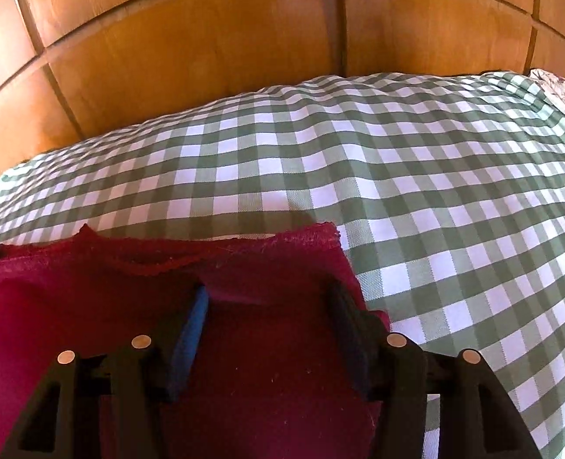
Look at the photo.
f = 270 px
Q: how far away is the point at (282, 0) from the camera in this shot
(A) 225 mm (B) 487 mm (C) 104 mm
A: A
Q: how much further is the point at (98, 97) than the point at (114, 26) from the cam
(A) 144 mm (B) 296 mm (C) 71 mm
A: C
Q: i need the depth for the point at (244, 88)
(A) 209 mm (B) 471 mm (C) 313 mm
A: C
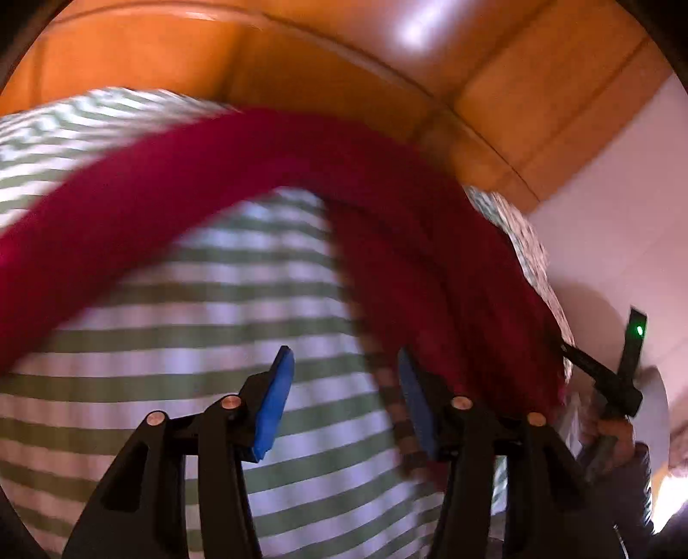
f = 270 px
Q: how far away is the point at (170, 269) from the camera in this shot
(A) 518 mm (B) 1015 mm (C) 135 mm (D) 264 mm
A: C
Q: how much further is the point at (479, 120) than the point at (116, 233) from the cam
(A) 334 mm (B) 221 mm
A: A
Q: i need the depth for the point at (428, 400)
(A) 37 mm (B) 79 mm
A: B
